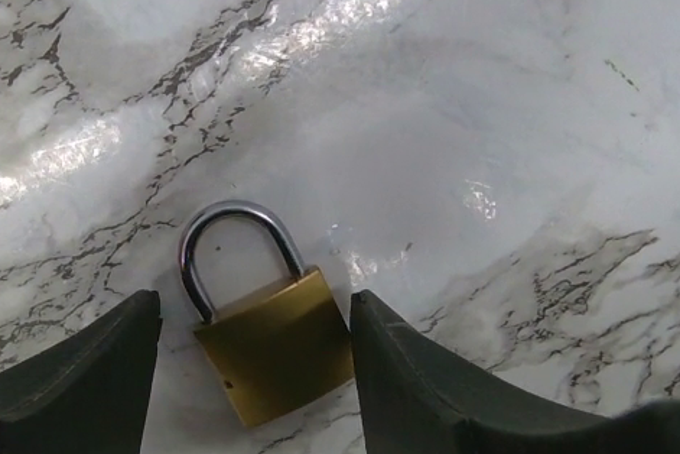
Q: Is the small brass padlock located at column 277, row 346 at a distance of less than 30 mm from the tips of the gripper fingers?
A: yep
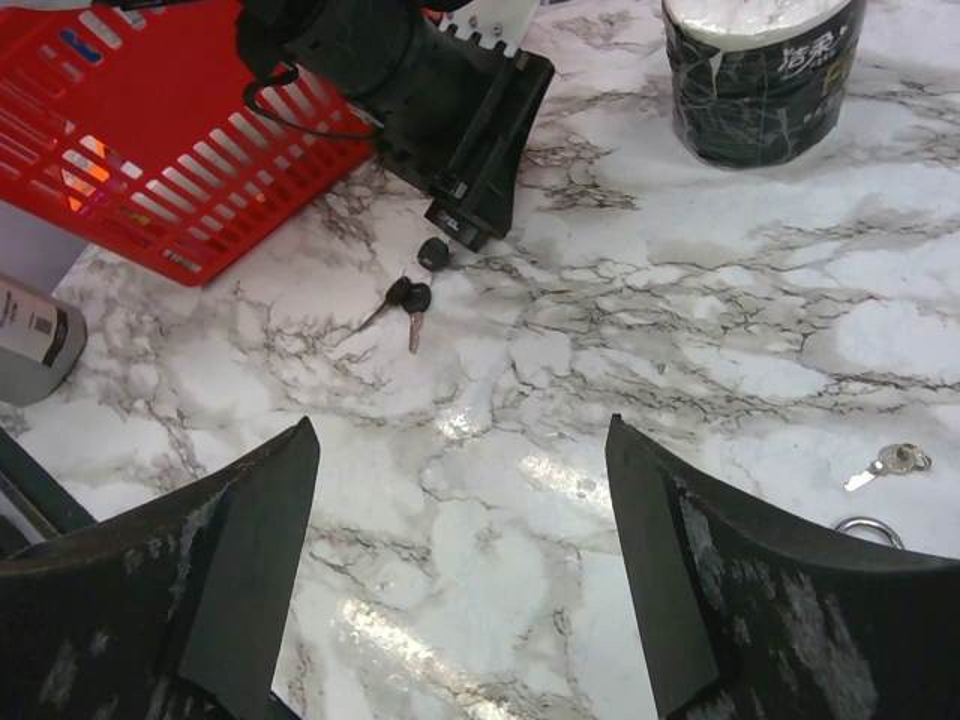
Q: Is the black-headed key located at column 417, row 300 at a distance of less than 200 mm from the tips of the gripper fingers?
A: nope
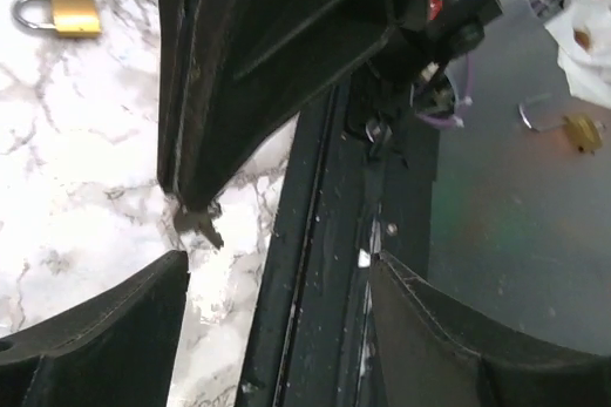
Q: Is the brass padlock located at column 74, row 9 at a distance of less than 170 mm from the tips of the gripper fingers?
A: nope
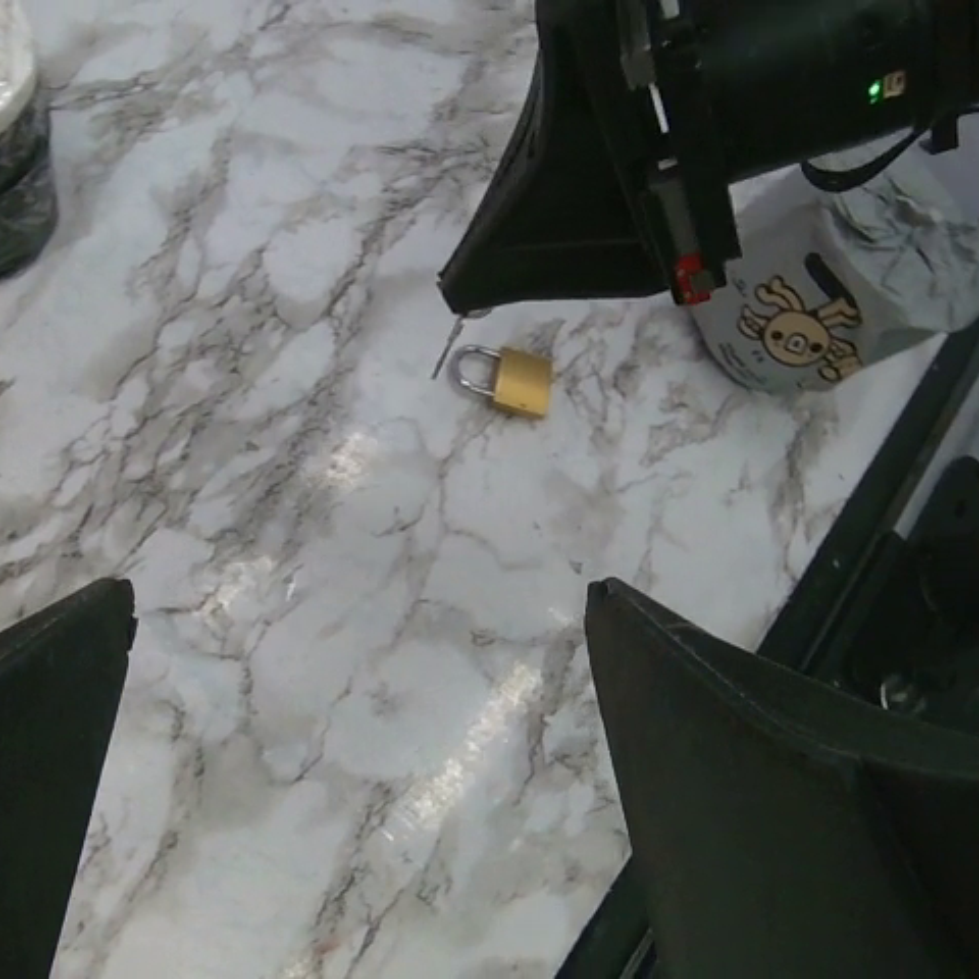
Q: Is the brass padlock located at column 523, row 376 at a distance of less than 470 mm from the tips of the gripper fingers?
A: yep
